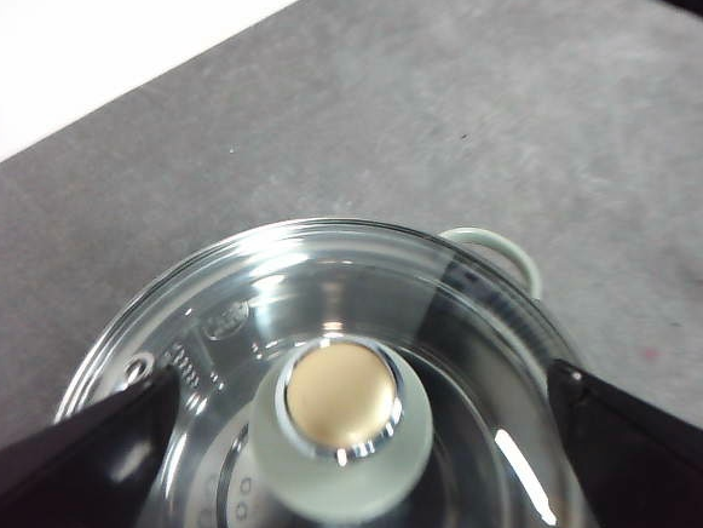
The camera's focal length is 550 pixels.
1. What depth does the camera see point x=615, y=331 at? Round it.
Approx. 42 centimeters
2. Point x=581, y=222 farther than point x=156, y=361 by? Round it.
Approx. 22 centimeters
3. the camera and point x=653, y=55 more than 80 centimeters apart?
No
4. distance from camera to point x=657, y=80? Round it.
Approx. 59 centimeters
5. I'd like the distance from the camera to point x=558, y=41. Round it.
Approx. 63 centimeters
6. Point x=238, y=58 is how far from the camera? Round it.
Approx. 61 centimeters
7. What's the straight distance from point x=581, y=222 over to point x=615, y=331? Round it.
Approx. 11 centimeters
